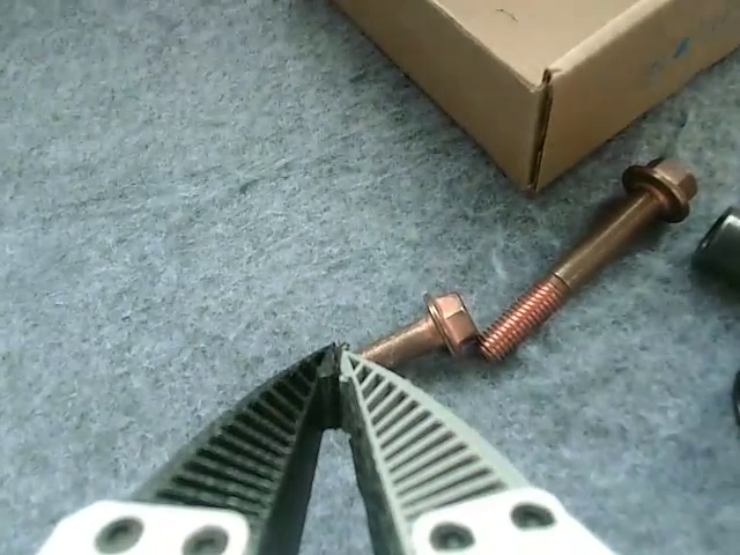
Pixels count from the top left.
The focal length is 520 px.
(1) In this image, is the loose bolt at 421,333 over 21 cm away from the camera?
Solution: no
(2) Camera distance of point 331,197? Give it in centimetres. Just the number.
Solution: 18.3
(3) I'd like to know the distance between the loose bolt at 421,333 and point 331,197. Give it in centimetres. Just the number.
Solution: 6.4
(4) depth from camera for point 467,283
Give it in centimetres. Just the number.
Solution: 16.2
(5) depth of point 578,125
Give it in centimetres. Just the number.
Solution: 14.4
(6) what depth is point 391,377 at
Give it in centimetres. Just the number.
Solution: 11.4
